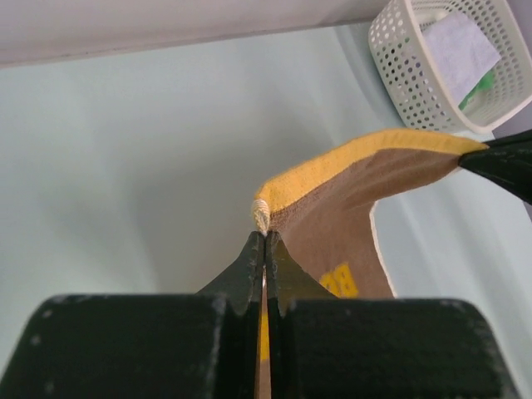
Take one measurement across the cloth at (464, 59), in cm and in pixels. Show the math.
Actual size ≈ 12.2 cm
Opposite edges: (439, 21), (479, 81)
Size in the image = √((479 - 439)² + (81 - 21)²) = 72 px
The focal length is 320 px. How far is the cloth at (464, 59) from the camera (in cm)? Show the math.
Depth = focal length · actual size / size in the image = 320 · 12.2 / 72 = 54.2 cm
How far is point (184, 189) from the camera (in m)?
0.282
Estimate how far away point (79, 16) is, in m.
0.236
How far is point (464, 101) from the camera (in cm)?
52.7
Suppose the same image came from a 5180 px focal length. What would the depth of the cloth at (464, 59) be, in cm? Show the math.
Depth = focal length · actual size / size in the image = 5180 · 12.2 / 72 = 877.7 cm
